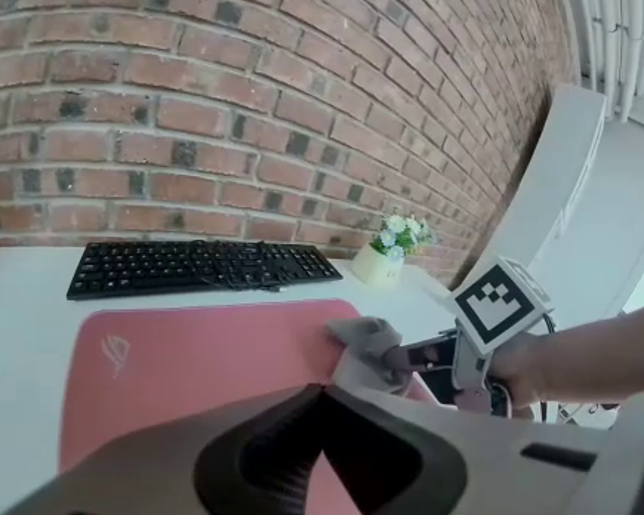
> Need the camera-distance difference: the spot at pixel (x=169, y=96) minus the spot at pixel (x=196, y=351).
0.048m.
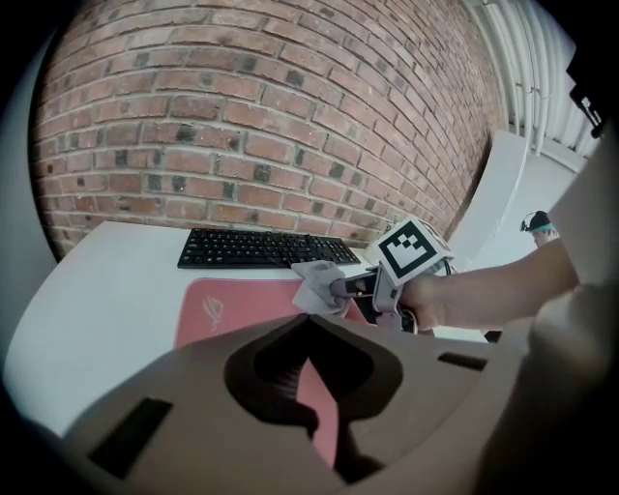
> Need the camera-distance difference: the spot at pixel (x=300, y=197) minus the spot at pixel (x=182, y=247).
0.131m.
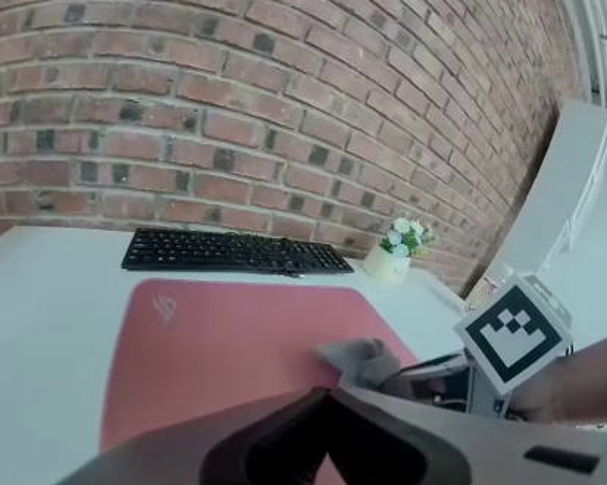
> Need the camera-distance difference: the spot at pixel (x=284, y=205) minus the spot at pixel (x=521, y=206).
-0.442m.
